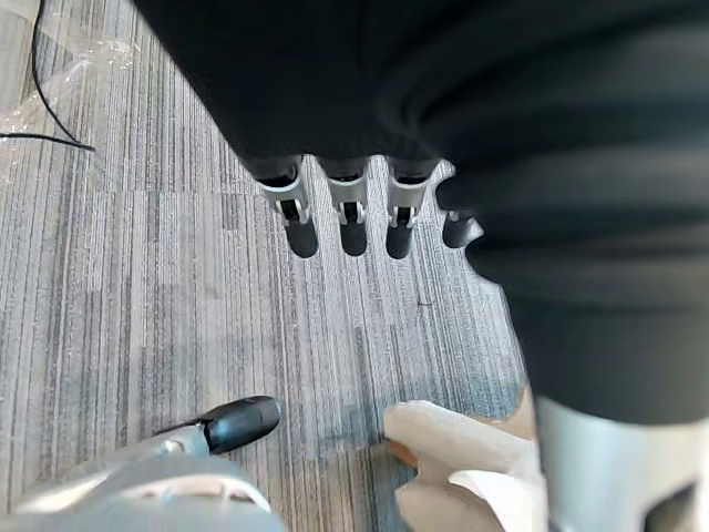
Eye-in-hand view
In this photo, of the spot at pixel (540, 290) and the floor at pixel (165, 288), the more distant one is the floor at pixel (165, 288).
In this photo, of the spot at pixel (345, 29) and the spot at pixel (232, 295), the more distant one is the spot at pixel (232, 295).
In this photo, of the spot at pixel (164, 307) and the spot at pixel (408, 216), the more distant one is the spot at pixel (164, 307).
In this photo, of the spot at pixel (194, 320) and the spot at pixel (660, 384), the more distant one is the spot at pixel (194, 320).
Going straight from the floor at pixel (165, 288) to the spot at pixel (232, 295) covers 0.10 m.
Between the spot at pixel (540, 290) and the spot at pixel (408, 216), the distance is 0.11 m.
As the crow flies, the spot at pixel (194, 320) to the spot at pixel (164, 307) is 0.05 m.
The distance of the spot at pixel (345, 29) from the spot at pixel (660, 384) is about 0.08 m.
